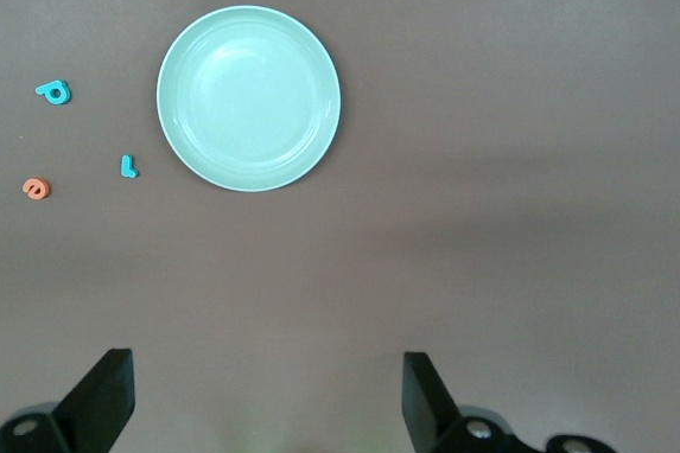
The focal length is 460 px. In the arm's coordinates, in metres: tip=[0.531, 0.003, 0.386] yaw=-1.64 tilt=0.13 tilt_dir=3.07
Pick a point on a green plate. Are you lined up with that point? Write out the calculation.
Green plate: pixel (247, 99)
Spot straight below the gripper: (290, 166)
Gap right in the image ≈ -0.047 m
Gap up in the image ≈ 0.077 m
Image right, in the arm's axes = (cos(yaw), sin(yaw)) = (cos(-1.64), sin(-1.64)) = (-0.069, -0.998)
Image up, in the arm's axes = (-sin(yaw), cos(yaw)) = (0.998, -0.069)
Move = gap right * image right + gap up * image up = -0.047 * (-0.069, -0.998) + 0.077 * (0.998, -0.069) = (0.080, 0.042) m
Goal = tip + move = (0.531, 0.003) + (0.080, 0.042) = (0.611, 0.045) m
Length of the move = sqrt(0.080^2 + 0.042^2) = 0.090 m
Lined up (within 0.02 m)? 0.090 >= 0.02, so no
